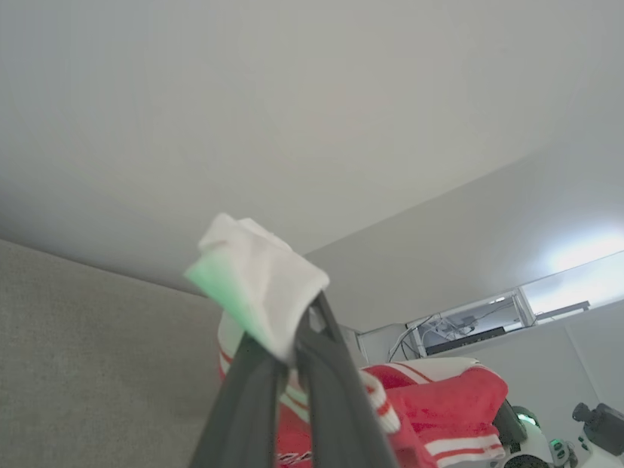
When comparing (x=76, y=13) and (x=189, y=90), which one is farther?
(x=189, y=90)

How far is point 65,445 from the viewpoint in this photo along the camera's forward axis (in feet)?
0.74

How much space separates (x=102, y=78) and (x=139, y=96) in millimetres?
30

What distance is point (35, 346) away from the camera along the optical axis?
0.767ft

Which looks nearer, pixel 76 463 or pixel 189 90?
pixel 76 463

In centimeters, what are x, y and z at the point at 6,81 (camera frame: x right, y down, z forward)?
(-23.0, -11.5, 25.9)

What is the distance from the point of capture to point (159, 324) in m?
0.33

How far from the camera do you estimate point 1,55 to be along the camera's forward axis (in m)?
0.24

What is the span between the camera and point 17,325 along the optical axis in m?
0.23

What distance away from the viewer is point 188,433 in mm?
311

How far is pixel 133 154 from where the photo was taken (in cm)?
35.5

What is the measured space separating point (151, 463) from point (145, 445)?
1.4 centimetres

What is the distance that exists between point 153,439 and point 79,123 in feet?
0.88

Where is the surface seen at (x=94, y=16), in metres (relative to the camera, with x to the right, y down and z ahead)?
(-0.147, -0.147, 0.236)

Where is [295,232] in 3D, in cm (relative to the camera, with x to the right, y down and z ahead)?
(-2.6, -0.3, 57.0)

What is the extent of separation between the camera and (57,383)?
236mm

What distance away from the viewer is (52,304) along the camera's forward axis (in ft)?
0.84

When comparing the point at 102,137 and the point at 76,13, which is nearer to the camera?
the point at 76,13

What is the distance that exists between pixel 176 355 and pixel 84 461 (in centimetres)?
11.4

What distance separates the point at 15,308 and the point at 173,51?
0.697 feet

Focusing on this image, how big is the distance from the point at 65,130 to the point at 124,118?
53 mm
